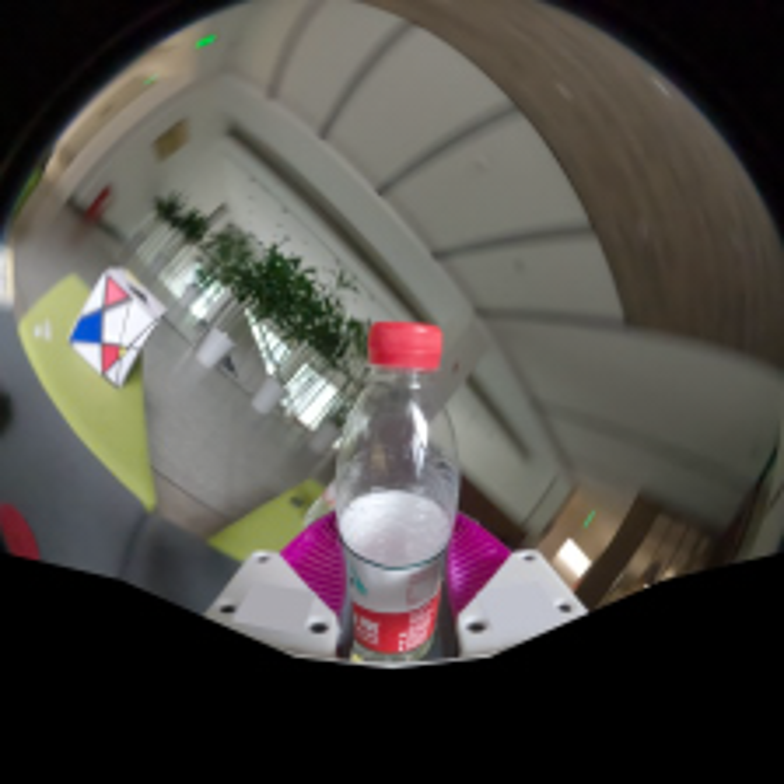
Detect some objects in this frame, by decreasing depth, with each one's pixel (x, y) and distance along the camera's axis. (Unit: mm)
- green potted plant: [190, 225], 4147 mm
- white plant pot: [323, 439], 3979 mm
- white plant pot: [271, 393], 3343 mm
- green potted plant: [285, 299], 3156 mm
- white plant pot: [215, 344], 2963 mm

